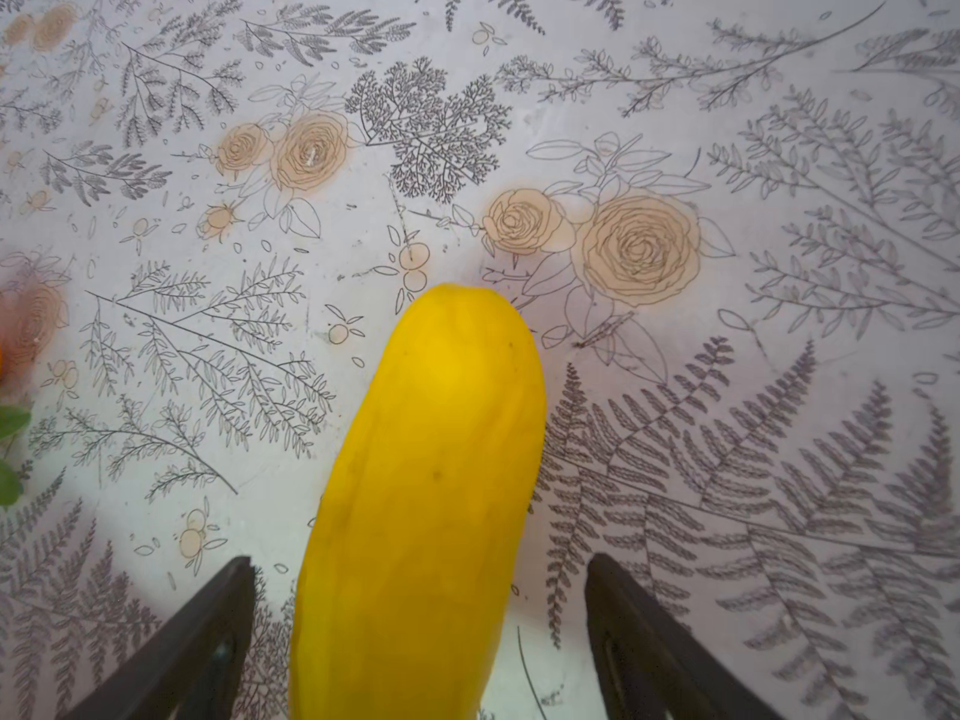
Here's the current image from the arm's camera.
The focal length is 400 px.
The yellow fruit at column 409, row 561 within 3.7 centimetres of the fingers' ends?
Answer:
Yes.
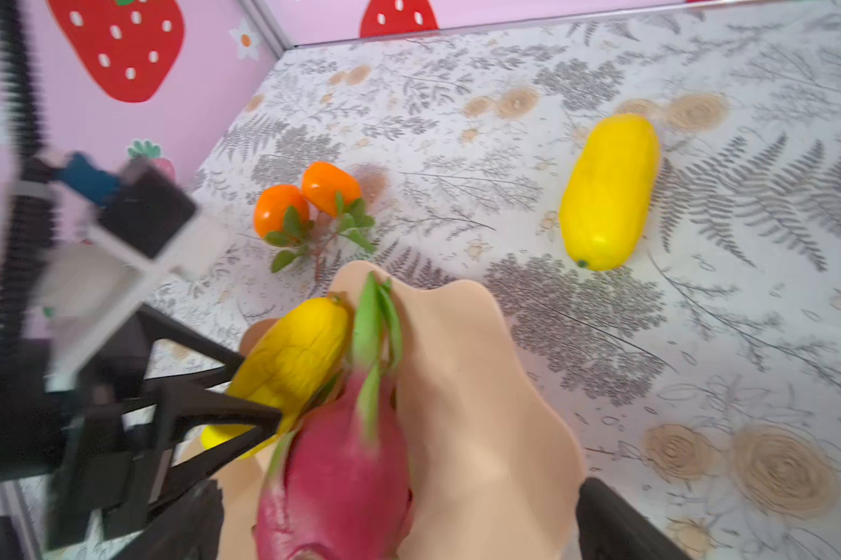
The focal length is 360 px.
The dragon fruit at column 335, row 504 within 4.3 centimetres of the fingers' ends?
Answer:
No.
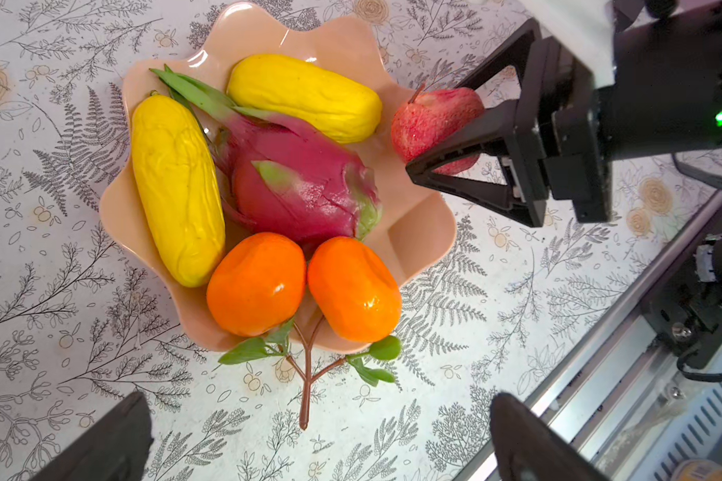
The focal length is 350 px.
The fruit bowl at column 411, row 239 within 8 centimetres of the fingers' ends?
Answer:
No.
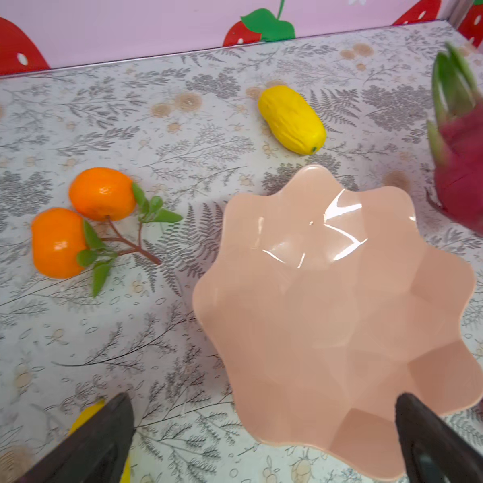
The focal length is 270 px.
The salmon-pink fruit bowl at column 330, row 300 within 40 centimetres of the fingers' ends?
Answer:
Yes.
